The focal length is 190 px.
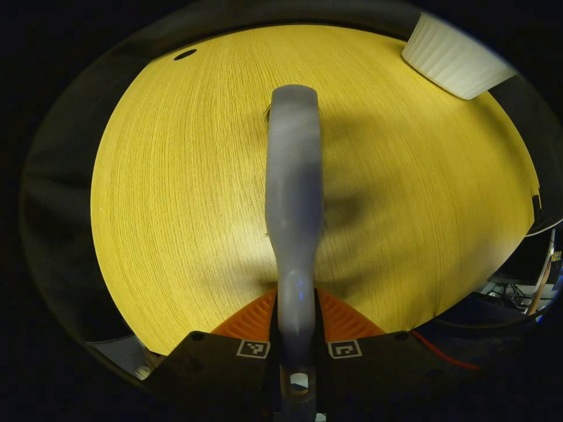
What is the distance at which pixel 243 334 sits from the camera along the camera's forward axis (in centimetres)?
7.6

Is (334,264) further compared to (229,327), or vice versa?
(334,264)

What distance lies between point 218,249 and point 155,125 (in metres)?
0.16

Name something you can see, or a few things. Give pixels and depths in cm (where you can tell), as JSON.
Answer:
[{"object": "desktop", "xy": [170, 193], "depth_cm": 13.9}, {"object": "white bin", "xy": [454, 58]}]

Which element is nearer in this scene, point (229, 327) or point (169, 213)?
point (229, 327)

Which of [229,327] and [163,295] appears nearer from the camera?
[229,327]

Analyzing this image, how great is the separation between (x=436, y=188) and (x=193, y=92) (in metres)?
0.28

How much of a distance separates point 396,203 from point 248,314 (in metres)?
0.15

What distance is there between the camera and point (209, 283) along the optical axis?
0.443 ft

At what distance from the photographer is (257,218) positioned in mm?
139

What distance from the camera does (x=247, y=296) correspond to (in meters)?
0.13

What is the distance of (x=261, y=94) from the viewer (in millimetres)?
149

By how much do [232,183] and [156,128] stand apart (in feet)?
0.39

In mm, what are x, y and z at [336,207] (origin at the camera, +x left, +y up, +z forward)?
(-43, 3, 140)

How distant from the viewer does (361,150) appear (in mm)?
144

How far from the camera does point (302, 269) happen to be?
96 millimetres

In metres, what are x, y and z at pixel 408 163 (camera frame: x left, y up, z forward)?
(-0.117, 0.051, 0.141)

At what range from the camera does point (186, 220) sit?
137mm
